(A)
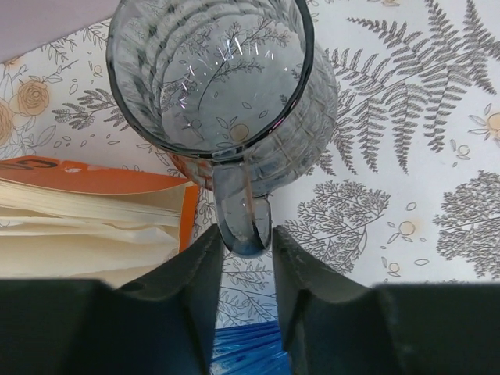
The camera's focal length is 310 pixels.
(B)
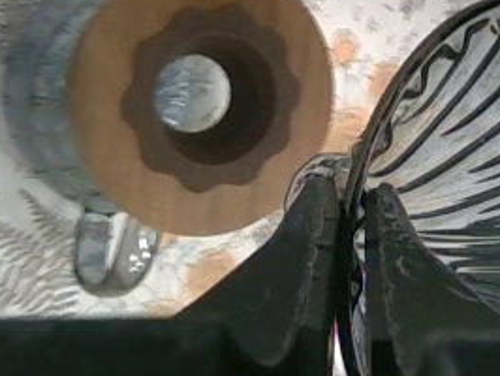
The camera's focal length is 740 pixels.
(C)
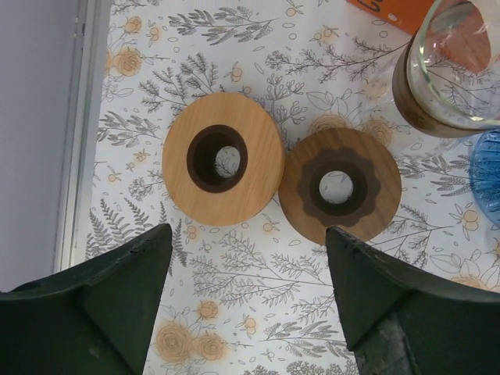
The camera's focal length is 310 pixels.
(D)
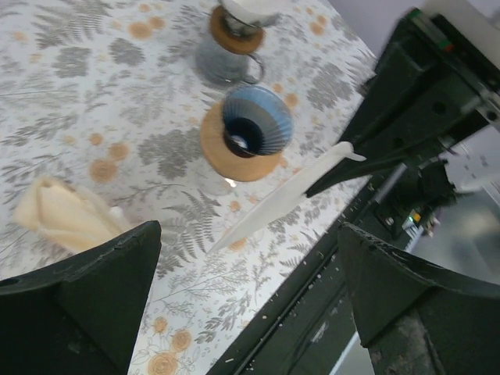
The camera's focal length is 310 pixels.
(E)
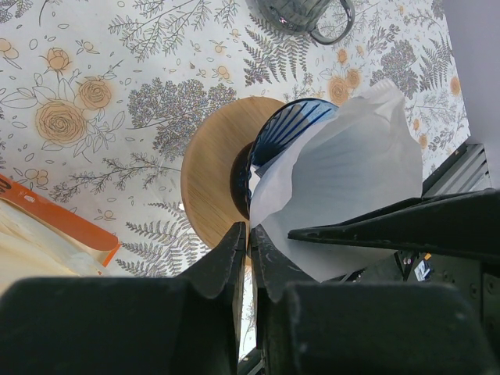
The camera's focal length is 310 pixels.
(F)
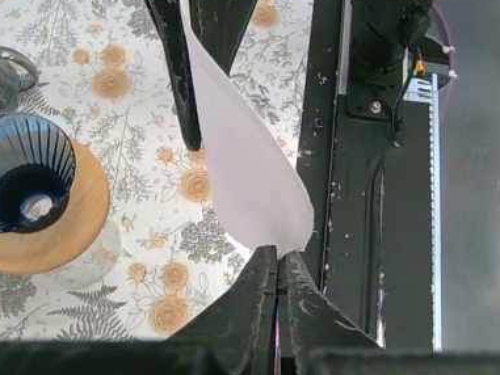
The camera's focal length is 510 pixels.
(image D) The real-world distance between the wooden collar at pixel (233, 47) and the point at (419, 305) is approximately 51.4 cm.
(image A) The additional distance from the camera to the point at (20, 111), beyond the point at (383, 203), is 3.8 cm.
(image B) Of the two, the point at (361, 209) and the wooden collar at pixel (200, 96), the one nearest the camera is the point at (361, 209).
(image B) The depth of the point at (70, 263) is 36.9 cm.
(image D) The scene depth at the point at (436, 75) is 15.7 cm.
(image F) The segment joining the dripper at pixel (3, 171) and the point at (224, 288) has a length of 24.1 cm.
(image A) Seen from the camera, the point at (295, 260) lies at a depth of 9.5 cm.
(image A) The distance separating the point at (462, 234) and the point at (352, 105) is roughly 10.3 cm.
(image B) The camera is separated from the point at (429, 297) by 8.7 cm.
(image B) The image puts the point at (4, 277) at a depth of 35.8 cm.
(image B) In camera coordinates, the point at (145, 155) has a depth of 25.8 cm.
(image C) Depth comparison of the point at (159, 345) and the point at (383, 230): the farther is the point at (159, 345).
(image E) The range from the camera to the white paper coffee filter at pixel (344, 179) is 18.8 cm.
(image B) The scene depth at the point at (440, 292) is 8.9 cm.
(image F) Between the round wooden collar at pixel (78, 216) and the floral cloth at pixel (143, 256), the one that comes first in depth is the round wooden collar.
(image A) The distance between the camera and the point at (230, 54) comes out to 20.2 cm.
